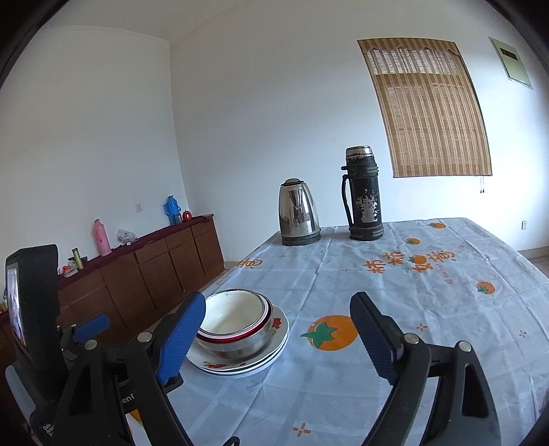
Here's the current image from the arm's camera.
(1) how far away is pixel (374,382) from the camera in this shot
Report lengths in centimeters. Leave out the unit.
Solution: 20.4
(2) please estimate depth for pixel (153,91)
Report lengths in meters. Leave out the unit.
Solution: 2.080
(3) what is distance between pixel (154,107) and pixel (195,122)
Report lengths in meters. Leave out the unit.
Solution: 0.696
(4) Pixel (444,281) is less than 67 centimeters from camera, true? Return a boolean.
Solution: true
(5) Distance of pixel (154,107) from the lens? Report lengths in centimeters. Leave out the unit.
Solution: 215.9
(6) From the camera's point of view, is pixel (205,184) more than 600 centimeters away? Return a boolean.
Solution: false
